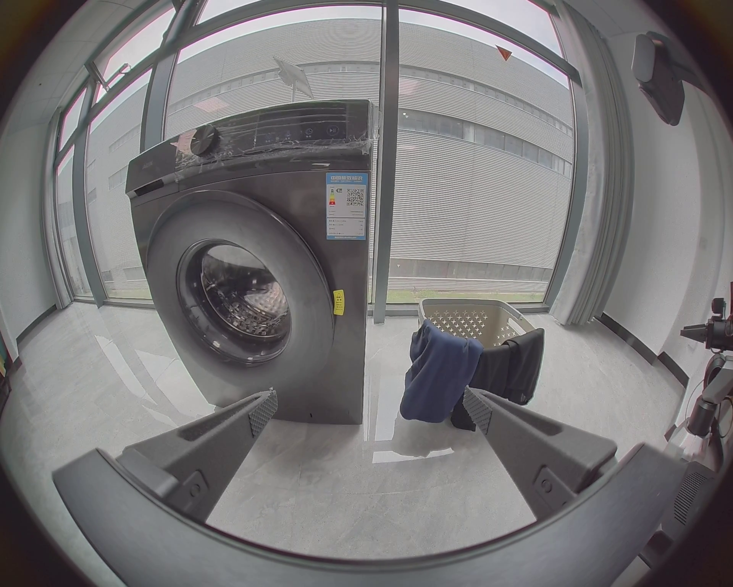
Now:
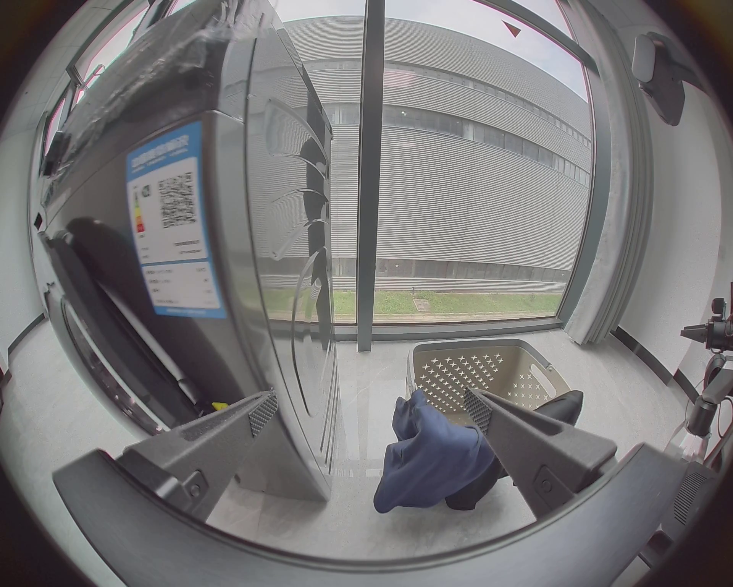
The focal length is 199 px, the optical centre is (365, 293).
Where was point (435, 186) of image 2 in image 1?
[435, 191]
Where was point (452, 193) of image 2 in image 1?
[449, 197]
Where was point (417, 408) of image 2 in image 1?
[427, 327]
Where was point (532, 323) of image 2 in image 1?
[520, 307]
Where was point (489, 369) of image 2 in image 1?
[477, 324]
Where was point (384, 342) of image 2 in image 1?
[395, 318]
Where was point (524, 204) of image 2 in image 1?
[509, 205]
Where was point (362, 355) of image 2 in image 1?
[378, 326]
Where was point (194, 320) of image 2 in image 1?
[348, 241]
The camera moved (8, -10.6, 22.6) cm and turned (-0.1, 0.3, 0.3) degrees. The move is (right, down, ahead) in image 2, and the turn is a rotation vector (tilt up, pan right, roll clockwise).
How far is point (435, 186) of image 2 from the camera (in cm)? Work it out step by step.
Match in image 1: (435, 191)
Lens distortion: too large to triangulate
Depth by eye ≈ 78.5 cm
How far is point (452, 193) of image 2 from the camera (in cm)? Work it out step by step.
Match in image 1: (449, 197)
Lens distortion: too large to triangulate
Depth by eye ≈ 79.9 cm
